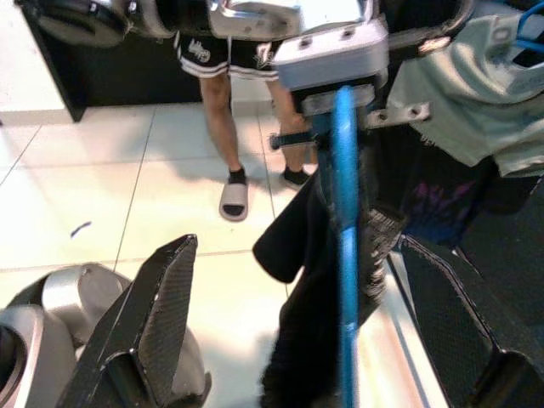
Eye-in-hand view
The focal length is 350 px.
> Find the depth of pixel (537,393).
Depth: 2.5 in.
> Need depth of pixel (305,93) from the camera.
I'd say 7.1 in.
> checking depth order, pixel (262,167) or pixel (203,17) nearer the camera?
Pixel (203,17) is nearer.
> In this picture, how far from the camera is pixel (435,92)?
Somewhere near 23.8 in.
> What distance is pixel (18,382) from the camera at?
About 9.9 in.
> In this picture, how far from the camera is pixel (527,372)?
I'd say 2.5 in.
